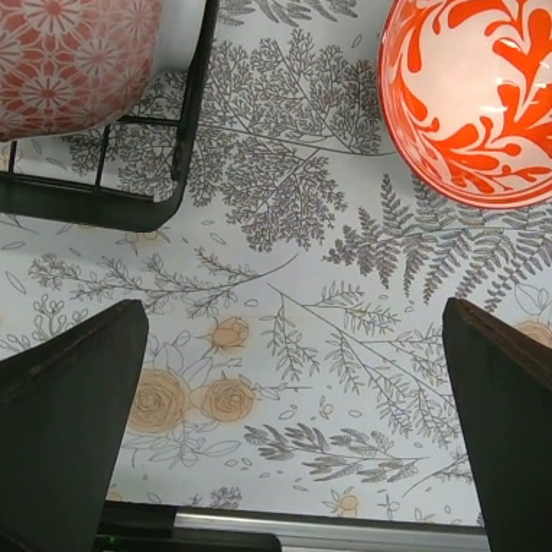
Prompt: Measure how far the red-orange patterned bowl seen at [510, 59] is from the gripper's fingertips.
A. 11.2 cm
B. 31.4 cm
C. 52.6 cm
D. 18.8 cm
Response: D

